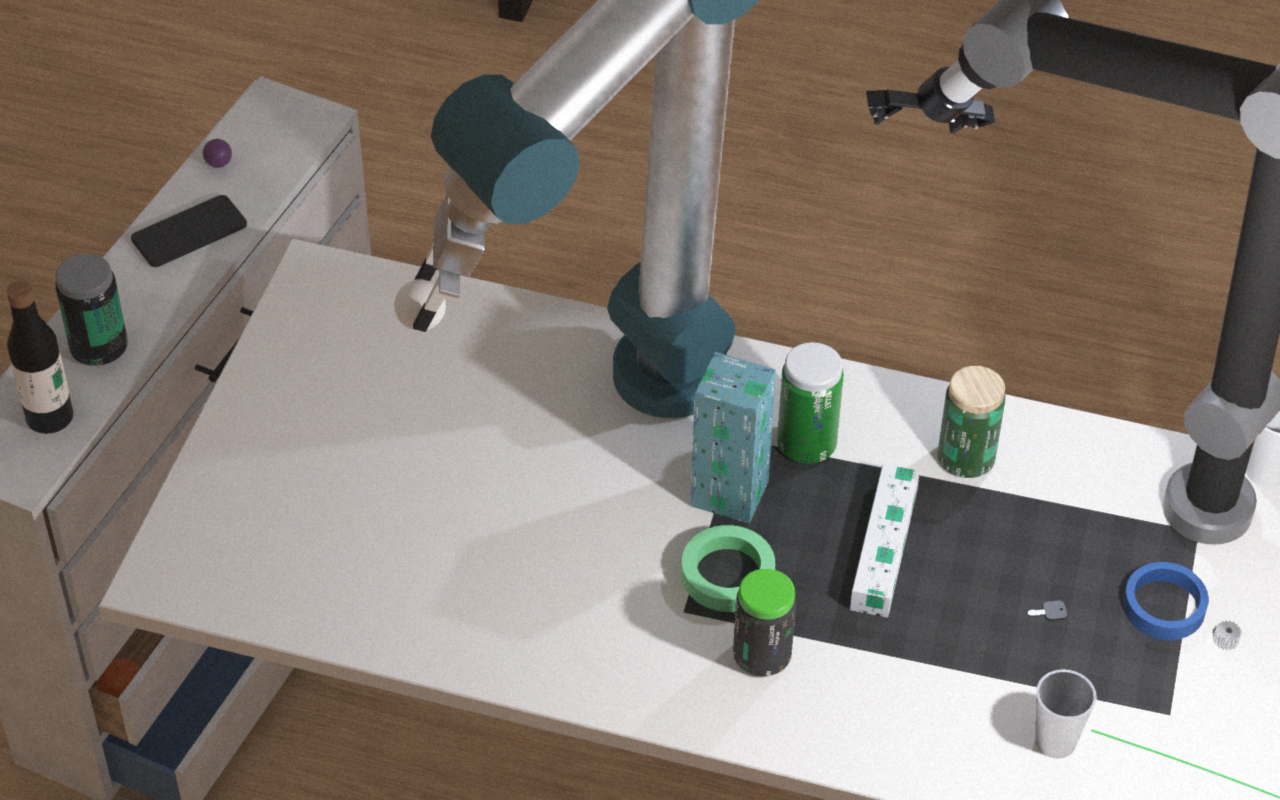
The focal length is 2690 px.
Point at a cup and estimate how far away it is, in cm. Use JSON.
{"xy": [1062, 711], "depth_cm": 300.0}
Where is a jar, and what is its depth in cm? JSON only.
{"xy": [810, 403], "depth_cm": 317.7}
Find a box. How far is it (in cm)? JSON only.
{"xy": [884, 540], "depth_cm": 314.3}
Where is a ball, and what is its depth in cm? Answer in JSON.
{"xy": [414, 303], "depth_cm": 294.7}
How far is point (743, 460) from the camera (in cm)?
312.3
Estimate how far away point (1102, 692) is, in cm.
305.0
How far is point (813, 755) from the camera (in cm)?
299.2
